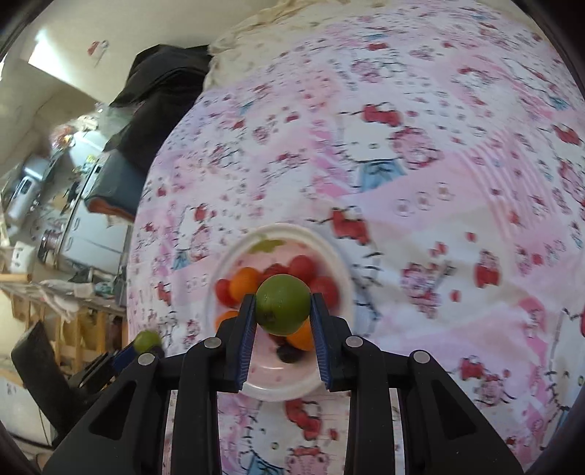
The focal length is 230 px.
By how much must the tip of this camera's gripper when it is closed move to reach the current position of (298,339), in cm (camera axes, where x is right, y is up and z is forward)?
(1.2, -5.2, 6.4)

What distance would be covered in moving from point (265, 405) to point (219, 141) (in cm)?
47.9

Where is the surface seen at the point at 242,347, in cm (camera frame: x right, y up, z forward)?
(-1.5, -3.9, 7.7)

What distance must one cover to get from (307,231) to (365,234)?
2.34 inches

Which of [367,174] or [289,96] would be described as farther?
[289,96]

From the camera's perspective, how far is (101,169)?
45.2 centimetres

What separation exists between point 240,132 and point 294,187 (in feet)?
0.745

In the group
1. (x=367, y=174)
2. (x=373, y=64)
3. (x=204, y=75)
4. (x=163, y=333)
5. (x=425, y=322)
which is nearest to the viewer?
(x=425, y=322)

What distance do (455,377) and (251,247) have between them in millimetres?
262

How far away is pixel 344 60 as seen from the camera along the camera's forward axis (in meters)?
0.298

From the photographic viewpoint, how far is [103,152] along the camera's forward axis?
0.627 meters

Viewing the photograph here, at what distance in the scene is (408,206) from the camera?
0.604 ft

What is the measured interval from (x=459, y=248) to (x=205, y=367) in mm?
197

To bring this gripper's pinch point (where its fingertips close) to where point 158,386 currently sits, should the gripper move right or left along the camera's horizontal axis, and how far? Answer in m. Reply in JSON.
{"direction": "left", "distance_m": 0.044}

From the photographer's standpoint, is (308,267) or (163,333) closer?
(308,267)

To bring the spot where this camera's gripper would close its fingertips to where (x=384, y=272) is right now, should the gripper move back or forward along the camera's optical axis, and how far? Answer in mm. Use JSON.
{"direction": "forward", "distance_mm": 59}

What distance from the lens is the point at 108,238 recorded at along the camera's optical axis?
201.0 cm

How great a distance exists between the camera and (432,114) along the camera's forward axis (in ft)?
0.609

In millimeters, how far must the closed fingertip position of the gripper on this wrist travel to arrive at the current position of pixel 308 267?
97

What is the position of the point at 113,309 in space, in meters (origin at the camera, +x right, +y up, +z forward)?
(-1.186, -0.465, 1.191)

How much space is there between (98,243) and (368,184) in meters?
2.707

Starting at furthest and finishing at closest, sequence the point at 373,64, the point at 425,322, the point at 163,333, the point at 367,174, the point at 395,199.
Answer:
the point at 163,333, the point at 373,64, the point at 367,174, the point at 395,199, the point at 425,322

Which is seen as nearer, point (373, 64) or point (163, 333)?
point (373, 64)

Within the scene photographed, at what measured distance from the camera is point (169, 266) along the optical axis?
0.365 meters

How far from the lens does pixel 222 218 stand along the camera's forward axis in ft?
1.108

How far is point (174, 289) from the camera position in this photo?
1.123ft

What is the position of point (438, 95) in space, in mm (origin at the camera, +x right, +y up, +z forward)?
(195, 185, 185)
